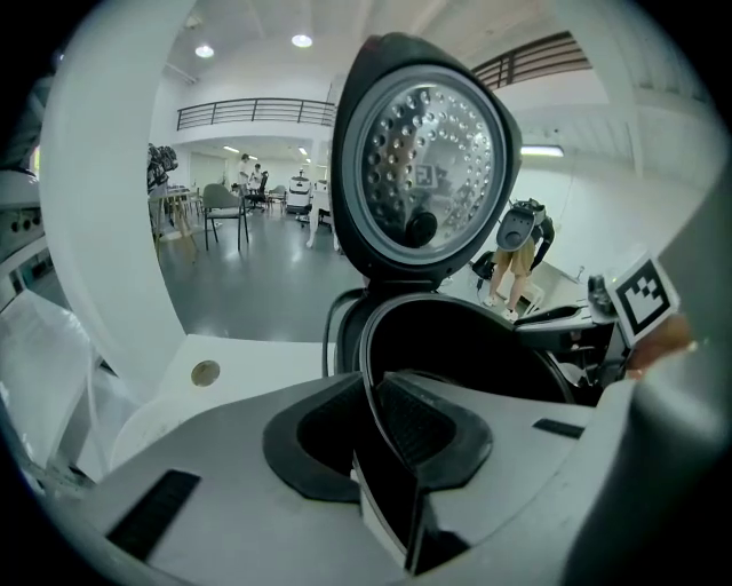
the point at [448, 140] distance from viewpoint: 14 cm
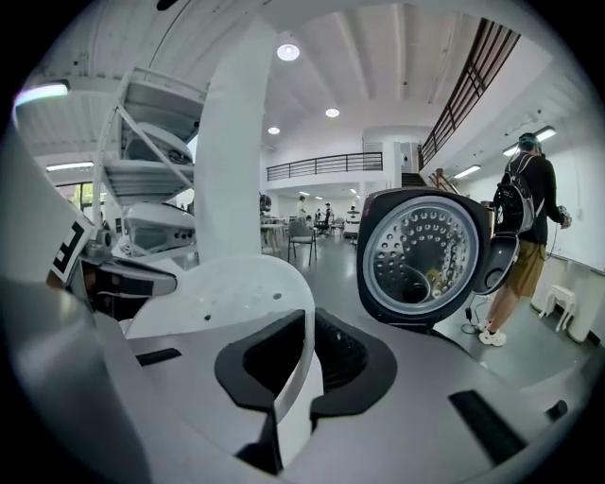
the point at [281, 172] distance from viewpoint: 630 cm
